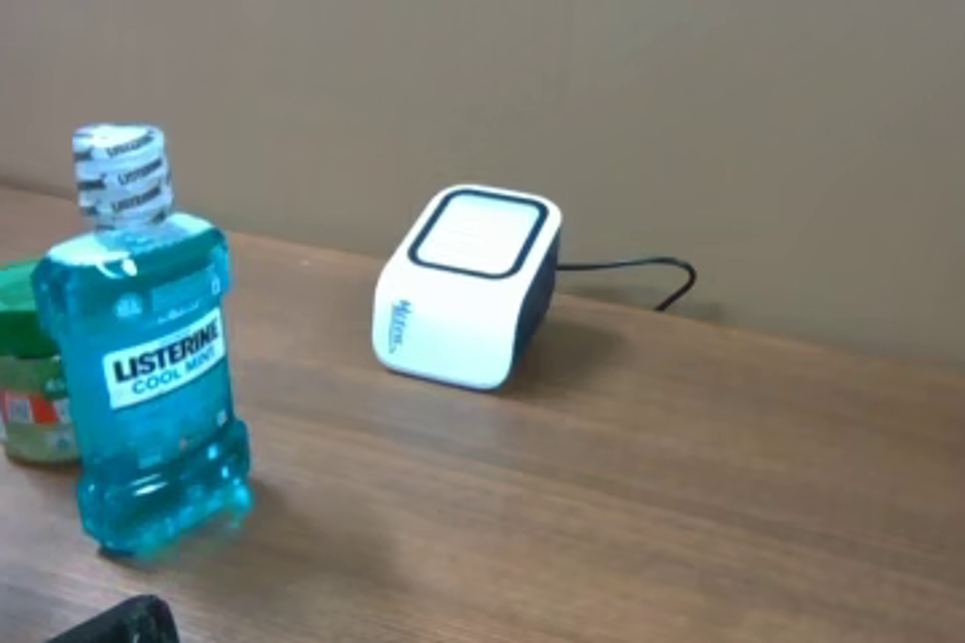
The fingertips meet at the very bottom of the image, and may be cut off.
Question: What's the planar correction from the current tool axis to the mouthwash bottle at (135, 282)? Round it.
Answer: Left by 7 inches; down by 2 inches

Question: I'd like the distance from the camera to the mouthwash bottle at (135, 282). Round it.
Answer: About 13 inches

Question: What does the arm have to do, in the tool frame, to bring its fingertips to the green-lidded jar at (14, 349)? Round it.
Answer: Left by 10 inches; down by 4 inches; forward by 11 inches

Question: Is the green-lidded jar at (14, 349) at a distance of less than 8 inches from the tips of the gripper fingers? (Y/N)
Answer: N

